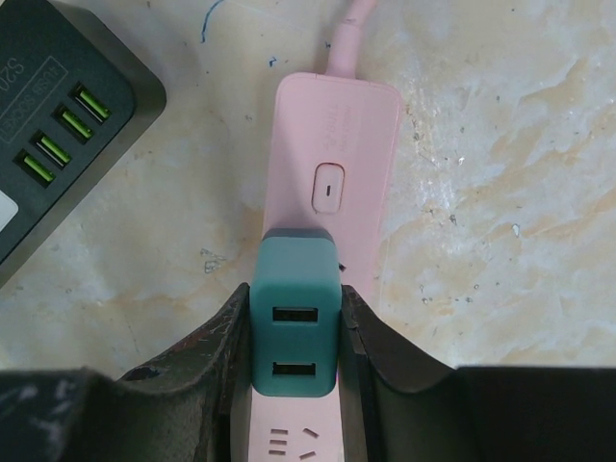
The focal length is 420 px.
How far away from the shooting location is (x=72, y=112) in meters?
0.136

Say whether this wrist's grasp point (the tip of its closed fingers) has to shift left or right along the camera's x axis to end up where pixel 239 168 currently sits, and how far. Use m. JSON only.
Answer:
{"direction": "left", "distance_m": 0.026}

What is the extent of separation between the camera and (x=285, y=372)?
122 mm

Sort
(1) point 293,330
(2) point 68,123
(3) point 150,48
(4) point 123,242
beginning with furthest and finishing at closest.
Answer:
(4) point 123,242 → (3) point 150,48 → (2) point 68,123 → (1) point 293,330

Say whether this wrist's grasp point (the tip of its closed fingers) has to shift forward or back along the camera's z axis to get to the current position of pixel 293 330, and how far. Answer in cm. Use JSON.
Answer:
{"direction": "back", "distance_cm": 3.3}

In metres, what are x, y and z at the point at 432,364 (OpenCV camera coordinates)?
(0.024, 0.025, 0.079)

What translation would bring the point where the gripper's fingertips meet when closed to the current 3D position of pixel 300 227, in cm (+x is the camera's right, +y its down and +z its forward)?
(0.0, -2.3, 0.4)

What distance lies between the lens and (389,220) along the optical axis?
7.23 inches

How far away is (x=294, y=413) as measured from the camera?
18.3cm

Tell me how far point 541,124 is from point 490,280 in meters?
0.072

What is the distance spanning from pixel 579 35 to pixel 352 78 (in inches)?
3.70

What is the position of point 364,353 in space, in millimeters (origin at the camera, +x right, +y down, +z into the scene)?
(12, 25, 85)

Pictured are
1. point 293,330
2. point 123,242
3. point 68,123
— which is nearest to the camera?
point 293,330

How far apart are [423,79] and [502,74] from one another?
1.27 inches

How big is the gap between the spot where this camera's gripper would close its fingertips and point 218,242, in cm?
5.4

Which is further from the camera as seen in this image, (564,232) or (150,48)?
(564,232)

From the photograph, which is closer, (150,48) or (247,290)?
(247,290)

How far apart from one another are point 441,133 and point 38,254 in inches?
7.17

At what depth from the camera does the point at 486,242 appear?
0.618 feet

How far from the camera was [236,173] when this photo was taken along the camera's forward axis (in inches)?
6.86

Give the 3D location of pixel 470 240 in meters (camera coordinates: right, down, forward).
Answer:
(0.074, 0.004, 0.188)

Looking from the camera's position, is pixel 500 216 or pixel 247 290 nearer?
pixel 247 290

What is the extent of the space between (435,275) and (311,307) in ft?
0.321

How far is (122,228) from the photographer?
0.181m

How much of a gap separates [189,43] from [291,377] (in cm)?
12.6

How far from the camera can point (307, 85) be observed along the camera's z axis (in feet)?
0.451

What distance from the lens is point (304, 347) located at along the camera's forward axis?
0.118 meters
